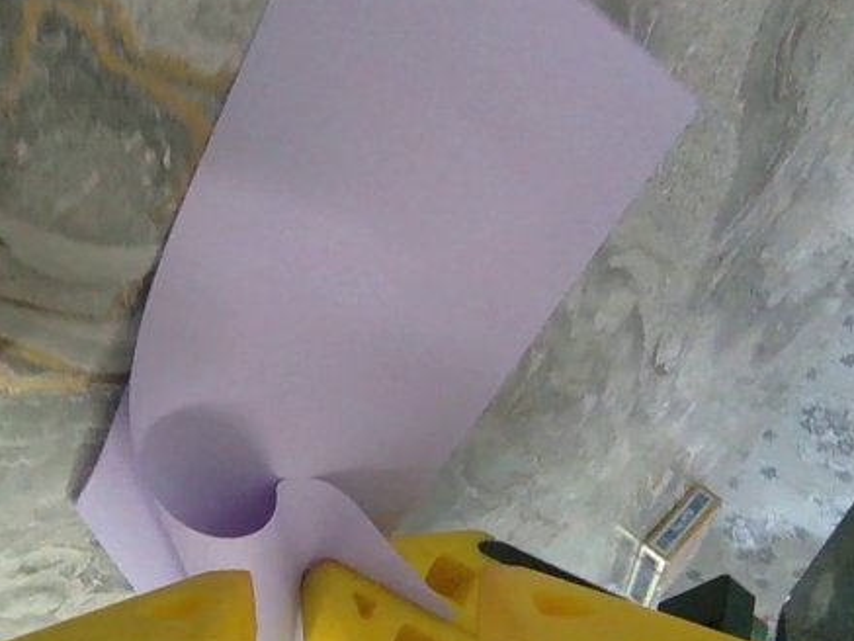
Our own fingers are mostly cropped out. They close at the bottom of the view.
Before grasping the paper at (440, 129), what lateral and vertical alignment move is needed, in meters?
Jog 0.012 m right and 0.046 m up.
How far does the hand need to go straight ahead to be even with the paper, in meters?
0.057 m.
